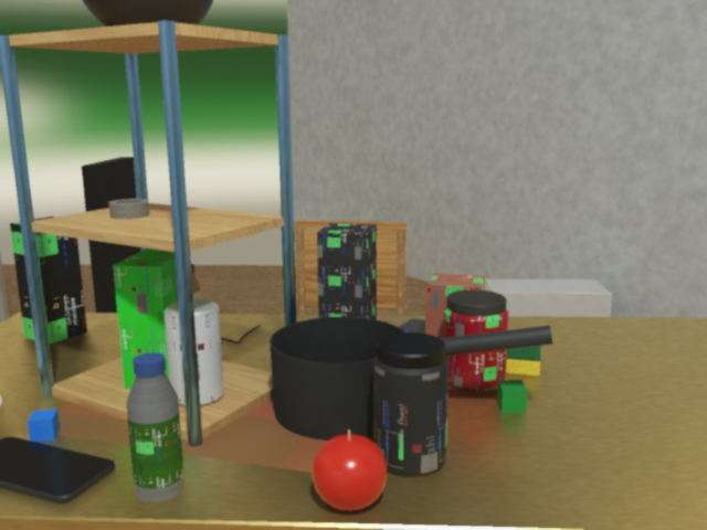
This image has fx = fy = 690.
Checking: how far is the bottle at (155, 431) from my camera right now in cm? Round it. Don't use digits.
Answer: Sixty-five centimetres
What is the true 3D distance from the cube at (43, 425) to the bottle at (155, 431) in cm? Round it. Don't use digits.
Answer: Twenty-two centimetres
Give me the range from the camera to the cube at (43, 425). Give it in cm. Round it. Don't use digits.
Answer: Seventy-nine centimetres
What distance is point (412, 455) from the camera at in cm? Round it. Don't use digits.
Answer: Seventy centimetres
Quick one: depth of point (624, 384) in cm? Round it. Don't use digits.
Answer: Ninety-three centimetres
